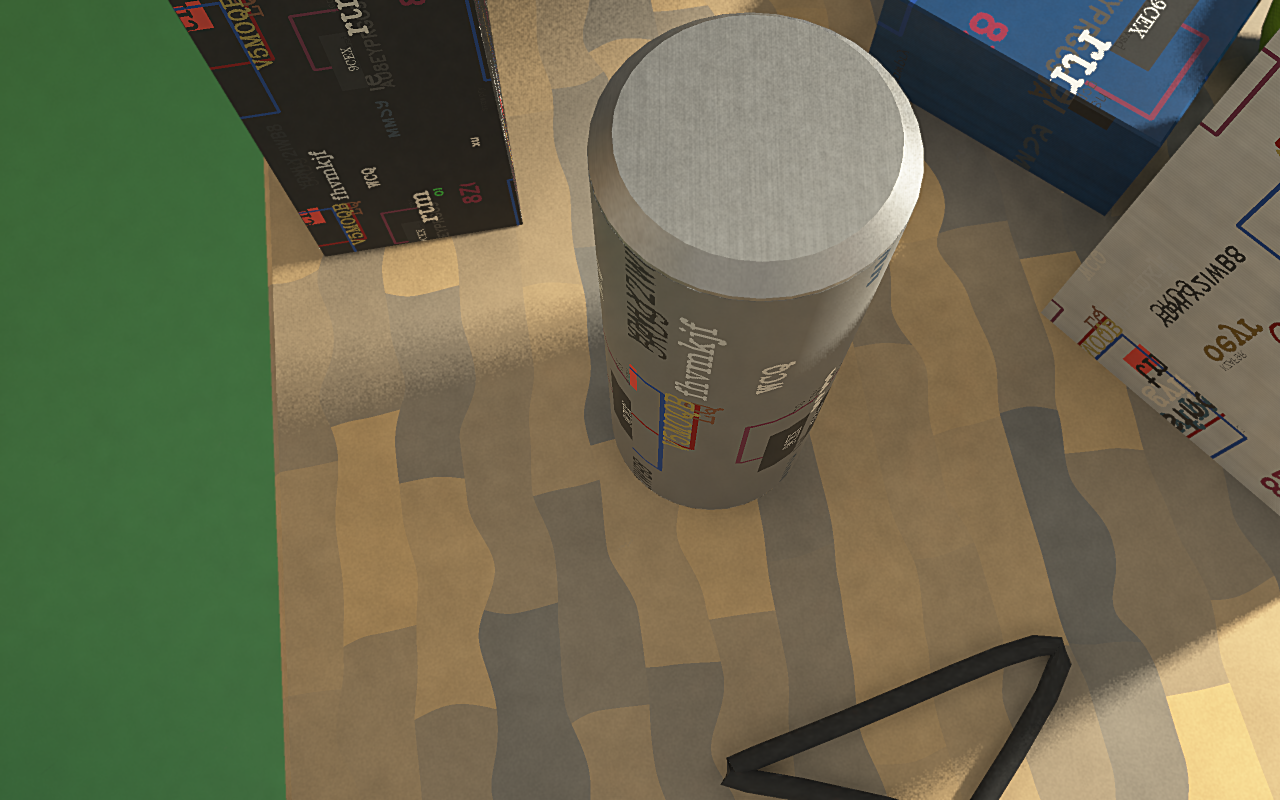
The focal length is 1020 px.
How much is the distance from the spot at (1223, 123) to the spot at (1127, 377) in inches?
About 3.7 inches.
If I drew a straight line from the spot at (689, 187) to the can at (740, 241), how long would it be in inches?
approx 0.5 inches
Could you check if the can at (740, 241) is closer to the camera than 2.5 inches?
No.
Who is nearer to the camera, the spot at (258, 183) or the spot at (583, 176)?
The spot at (583, 176) is in front.
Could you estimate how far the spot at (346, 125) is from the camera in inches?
Depth: 9.7 inches.
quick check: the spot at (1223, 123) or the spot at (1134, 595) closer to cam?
The spot at (1223, 123).
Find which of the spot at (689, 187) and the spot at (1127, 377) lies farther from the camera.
The spot at (1127, 377), I'd say.
